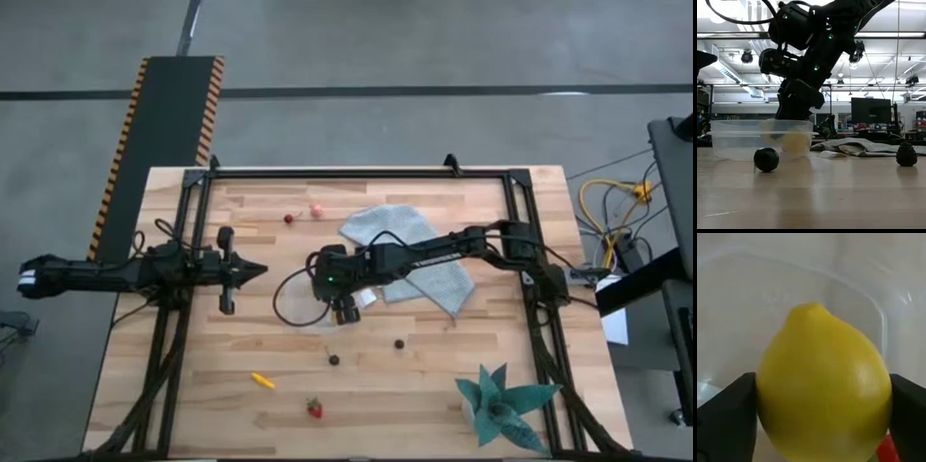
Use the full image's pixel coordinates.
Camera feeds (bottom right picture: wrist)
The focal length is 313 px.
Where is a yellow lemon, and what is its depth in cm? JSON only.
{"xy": [824, 406], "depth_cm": 8.9}
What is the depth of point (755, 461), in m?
0.137
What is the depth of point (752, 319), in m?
0.150
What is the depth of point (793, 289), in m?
0.156
